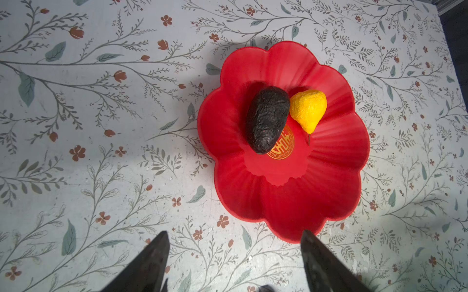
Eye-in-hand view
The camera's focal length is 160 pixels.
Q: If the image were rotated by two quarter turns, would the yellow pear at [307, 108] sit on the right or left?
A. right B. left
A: B
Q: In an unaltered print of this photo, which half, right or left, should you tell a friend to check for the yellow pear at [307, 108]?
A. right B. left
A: A
